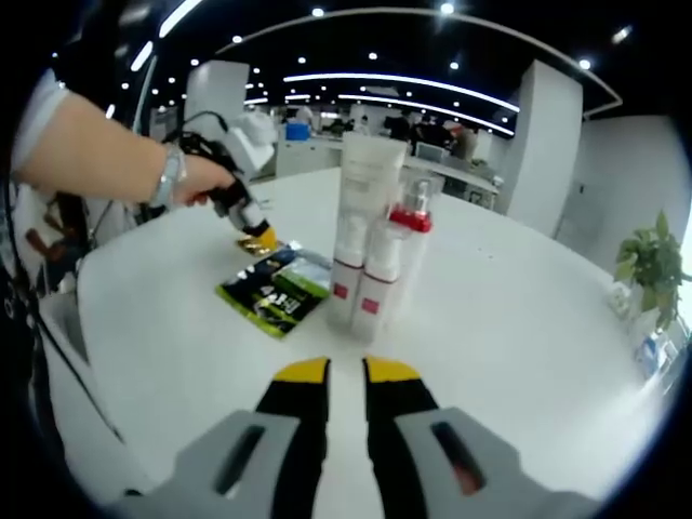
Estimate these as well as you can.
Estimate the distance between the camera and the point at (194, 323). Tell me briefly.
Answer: Close to 20.0 centimetres.
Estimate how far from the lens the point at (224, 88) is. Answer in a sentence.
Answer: That's 307.4 centimetres.
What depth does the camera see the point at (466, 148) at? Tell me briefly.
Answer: About 327.3 centimetres from the camera.
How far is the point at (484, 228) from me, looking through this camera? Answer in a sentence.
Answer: The depth is 61.2 centimetres.
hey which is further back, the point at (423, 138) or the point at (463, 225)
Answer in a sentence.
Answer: The point at (423, 138) is farther.
